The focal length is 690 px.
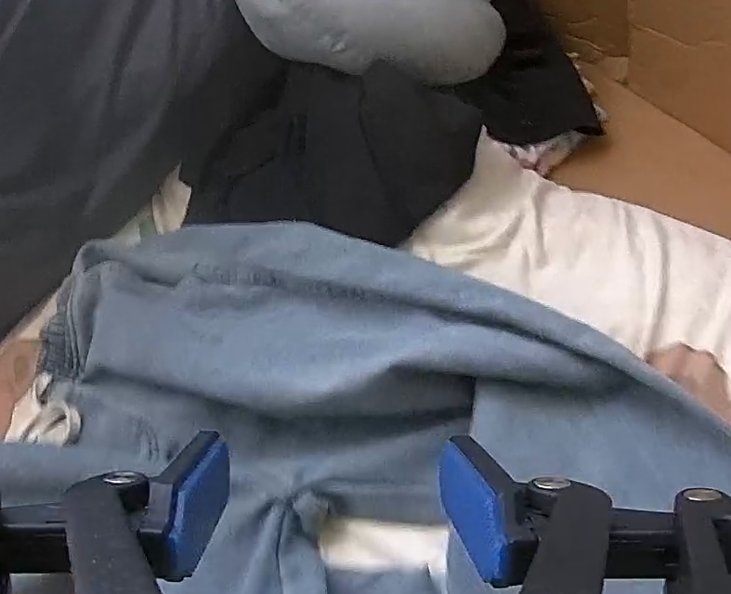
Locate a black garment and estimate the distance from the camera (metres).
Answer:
(355, 139), 0.585 metres

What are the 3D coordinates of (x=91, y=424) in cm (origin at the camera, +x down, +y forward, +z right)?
(10.4, 52.6, -22.3)

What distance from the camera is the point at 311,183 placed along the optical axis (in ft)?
1.927

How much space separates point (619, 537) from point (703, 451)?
1.299 ft

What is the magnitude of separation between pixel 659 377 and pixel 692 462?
0.064 m

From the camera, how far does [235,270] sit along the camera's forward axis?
1.809 feet

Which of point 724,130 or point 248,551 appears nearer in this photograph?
point 248,551

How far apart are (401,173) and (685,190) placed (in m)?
0.259

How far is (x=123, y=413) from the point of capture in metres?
0.517

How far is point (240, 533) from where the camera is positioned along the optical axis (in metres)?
0.432

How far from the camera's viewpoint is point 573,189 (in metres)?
0.606

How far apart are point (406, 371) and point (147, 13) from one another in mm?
435

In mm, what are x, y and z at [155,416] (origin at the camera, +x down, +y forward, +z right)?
(92, 508, -160)

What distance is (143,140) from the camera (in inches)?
25.66

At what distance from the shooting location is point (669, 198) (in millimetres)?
574

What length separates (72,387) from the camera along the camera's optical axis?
54.9 cm

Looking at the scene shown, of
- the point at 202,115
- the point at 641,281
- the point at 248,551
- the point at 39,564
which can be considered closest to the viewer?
the point at 39,564

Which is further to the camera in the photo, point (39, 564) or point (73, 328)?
point (73, 328)
